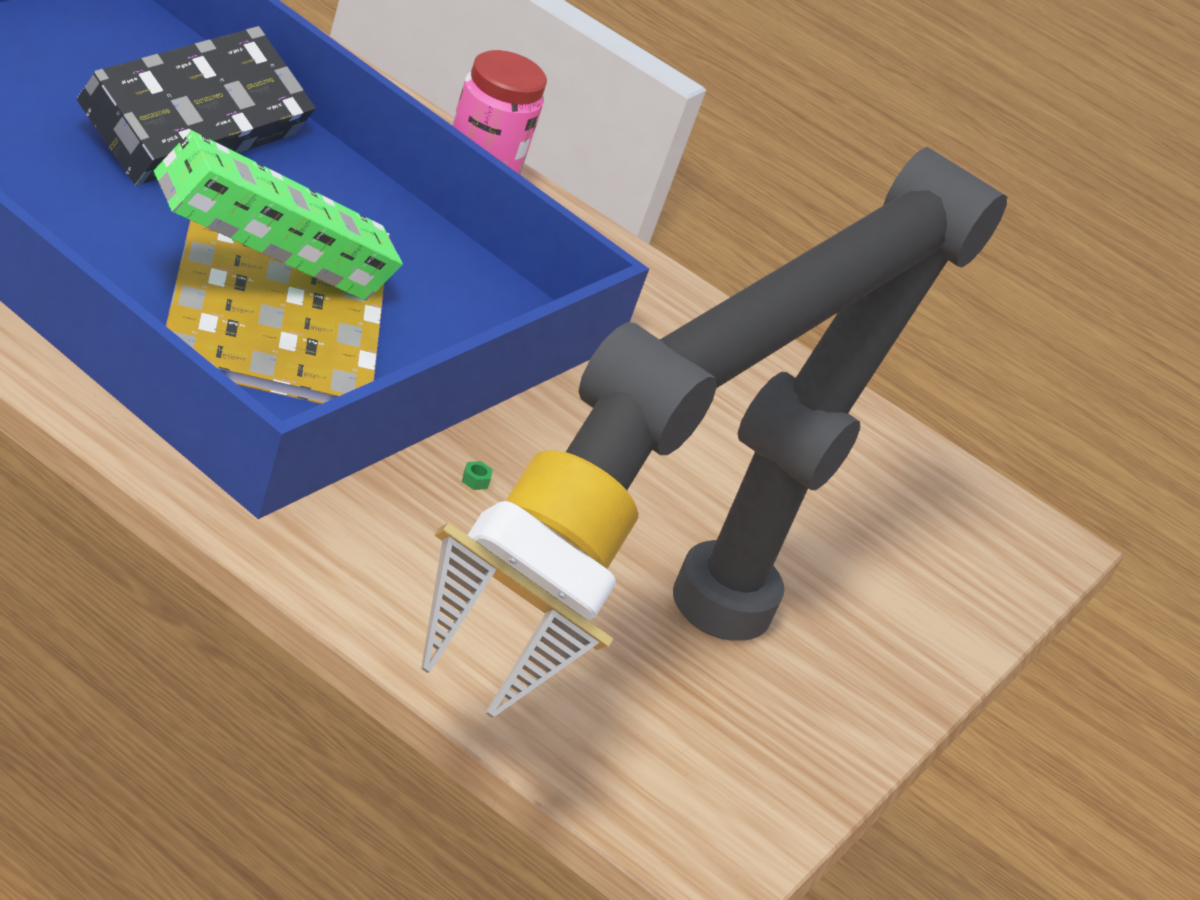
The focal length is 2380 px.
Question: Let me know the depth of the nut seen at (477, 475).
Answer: Maybe 168 centimeters.

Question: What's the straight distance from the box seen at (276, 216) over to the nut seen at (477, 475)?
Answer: Around 23 centimeters.

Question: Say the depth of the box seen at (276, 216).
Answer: That's 169 centimeters.

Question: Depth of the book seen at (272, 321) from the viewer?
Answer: It's roughly 174 centimeters from the lens.

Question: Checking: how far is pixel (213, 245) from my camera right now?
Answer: Close to 180 centimeters.

